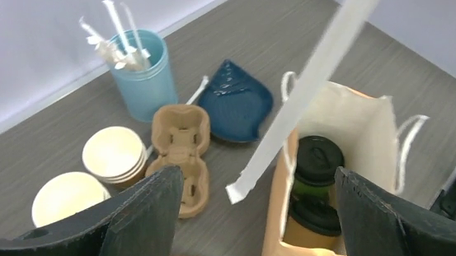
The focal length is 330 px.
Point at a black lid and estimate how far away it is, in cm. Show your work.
Pixel: (319, 156)
Opposite edges: (318, 185), (322, 136)
Size in pixels = √((322 - 318)² + (185 - 136)²) = 49 px
Actual size ≈ 8.0 cm
Depth = focal length · actual size / size in pixels = 330 · 8.0 / 49 = 53.9 cm
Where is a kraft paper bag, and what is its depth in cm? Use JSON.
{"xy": [358, 121], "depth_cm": 47.7}
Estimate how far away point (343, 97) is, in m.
0.436
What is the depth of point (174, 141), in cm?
62.9
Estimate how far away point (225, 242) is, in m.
0.561
